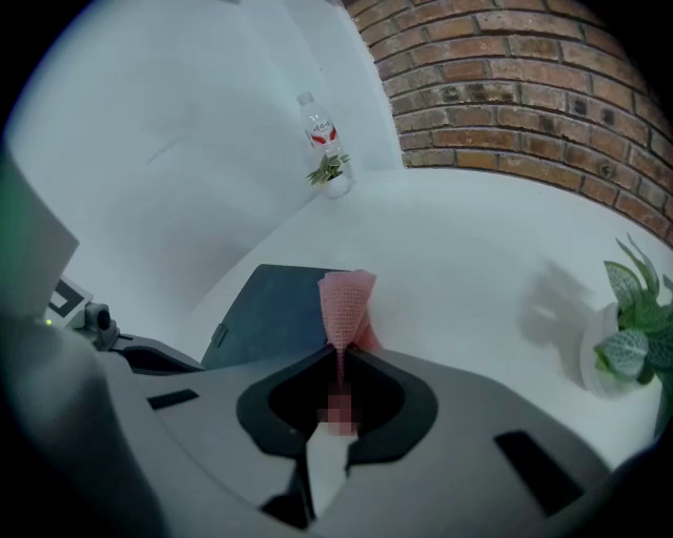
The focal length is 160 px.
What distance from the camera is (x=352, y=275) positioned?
0.112 metres

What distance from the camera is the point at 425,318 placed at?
107mm

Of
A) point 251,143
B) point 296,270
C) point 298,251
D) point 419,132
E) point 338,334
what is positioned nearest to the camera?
point 338,334

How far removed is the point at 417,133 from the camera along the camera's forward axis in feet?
1.198

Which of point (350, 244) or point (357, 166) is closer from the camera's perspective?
point (350, 244)

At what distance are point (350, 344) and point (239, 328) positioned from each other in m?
0.120

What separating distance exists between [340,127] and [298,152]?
0.511 ft

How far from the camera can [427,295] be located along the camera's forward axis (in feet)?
0.387

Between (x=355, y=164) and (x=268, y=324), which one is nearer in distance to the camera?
(x=268, y=324)

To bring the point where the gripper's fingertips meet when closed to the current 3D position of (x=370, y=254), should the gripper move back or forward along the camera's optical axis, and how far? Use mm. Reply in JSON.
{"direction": "forward", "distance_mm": 66}

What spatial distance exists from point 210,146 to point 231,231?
0.710 ft

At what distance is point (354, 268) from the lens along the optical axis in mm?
168

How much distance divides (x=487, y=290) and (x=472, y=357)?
2.14 inches

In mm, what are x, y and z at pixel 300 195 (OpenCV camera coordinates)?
(-125, -219, 455)

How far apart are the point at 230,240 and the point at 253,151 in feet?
0.775

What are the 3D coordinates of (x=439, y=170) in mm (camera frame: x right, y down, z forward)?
(191, -189, 254)

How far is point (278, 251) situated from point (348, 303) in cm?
20.0

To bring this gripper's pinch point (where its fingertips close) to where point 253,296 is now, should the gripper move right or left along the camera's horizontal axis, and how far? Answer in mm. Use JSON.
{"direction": "left", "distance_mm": 92}

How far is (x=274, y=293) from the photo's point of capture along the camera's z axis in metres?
0.158

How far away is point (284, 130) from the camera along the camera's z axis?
0.350m

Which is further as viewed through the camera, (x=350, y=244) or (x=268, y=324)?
(x=350, y=244)

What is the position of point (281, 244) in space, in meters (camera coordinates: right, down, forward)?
(-0.108, -0.042, 0.276)

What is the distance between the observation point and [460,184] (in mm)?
202

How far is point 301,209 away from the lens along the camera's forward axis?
0.361 metres

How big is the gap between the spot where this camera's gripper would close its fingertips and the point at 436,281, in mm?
98

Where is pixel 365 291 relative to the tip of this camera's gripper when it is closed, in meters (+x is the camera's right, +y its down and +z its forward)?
(0.024, -0.036, 0.002)

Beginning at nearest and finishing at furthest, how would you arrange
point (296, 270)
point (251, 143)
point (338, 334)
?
point (338, 334) → point (296, 270) → point (251, 143)
